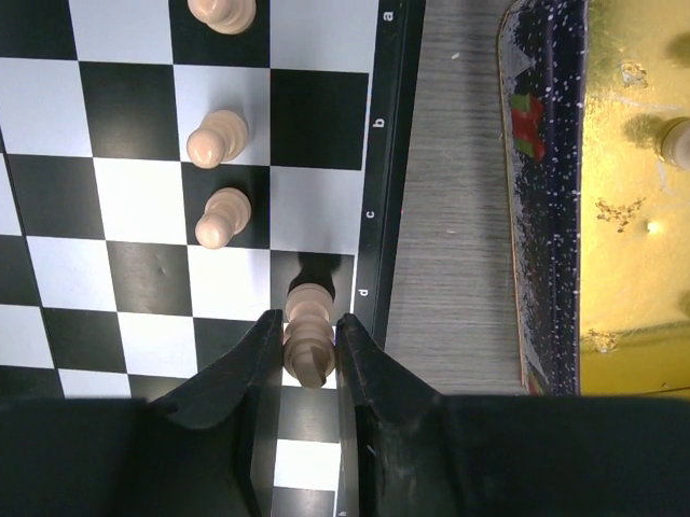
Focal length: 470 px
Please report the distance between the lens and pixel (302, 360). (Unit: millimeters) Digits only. 130
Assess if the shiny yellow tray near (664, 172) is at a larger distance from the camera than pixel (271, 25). yes
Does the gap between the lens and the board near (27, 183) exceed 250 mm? no
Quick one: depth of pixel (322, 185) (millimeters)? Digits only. 164
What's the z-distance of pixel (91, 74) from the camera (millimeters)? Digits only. 148
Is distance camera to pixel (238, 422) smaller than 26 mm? no
